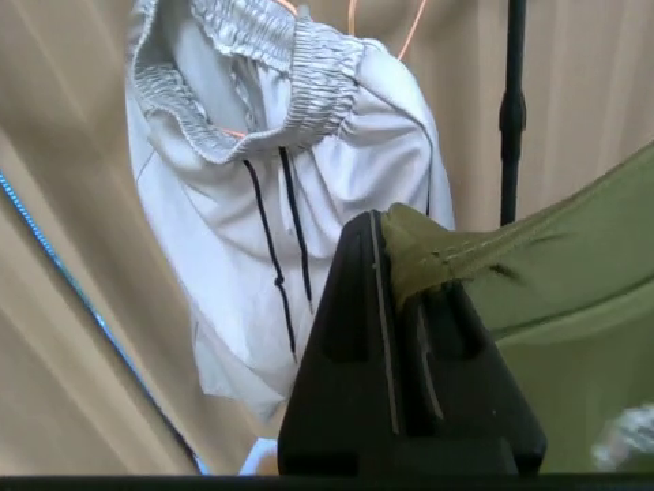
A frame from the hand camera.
Based on this photo, what's the distance between the spot at column 64, row 202 and the spot at column 632, row 101 (m)? Answer in a sentence.
=> The 3D distance between the spot at column 64, row 202 and the spot at column 632, row 101 comes to 1.167 meters.
Based on this photo, what's the distance between the spot at column 319, row 96 and the spot at column 143, row 130 (m)? Answer in a sentence.
=> The 3D distance between the spot at column 319, row 96 and the spot at column 143, row 130 comes to 0.342 meters.
Based on this photo, what's the distance between the spot at column 292, row 160 and the spot at column 406, row 86 (m)? Answer in a sentence.
=> The 3D distance between the spot at column 292, row 160 and the spot at column 406, row 86 comes to 0.115 meters.
whats closer to the camera the spot at column 143, row 130 or the spot at column 447, row 134
Answer in a sentence.
=> Of the spot at column 447, row 134 and the spot at column 143, row 130, the one nearer the lens is the spot at column 143, row 130.
Say the depth of the spot at column 632, row 101. Give it in m. Answer in a sentence.
=> In camera coordinates, the spot at column 632, row 101 has a depth of 1.004 meters.
How much greater is the camera distance to the spot at column 64, row 202 than to the spot at column 319, row 96 (m)? Answer in a sentence.
=> The depth of the spot at column 64, row 202 exceeds that of the spot at column 319, row 96 by 0.335 meters.
Range to the spot at column 406, row 86 (m)? Answer in a sentence.
=> The distance between the camera and the spot at column 406, row 86 comes out to 0.278 meters.
What's the distance from my viewpoint to the spot at column 292, row 160 (m)? Answer in a sentence.
=> Relative to the camera, the spot at column 292, row 160 sits at a depth of 0.358 meters.
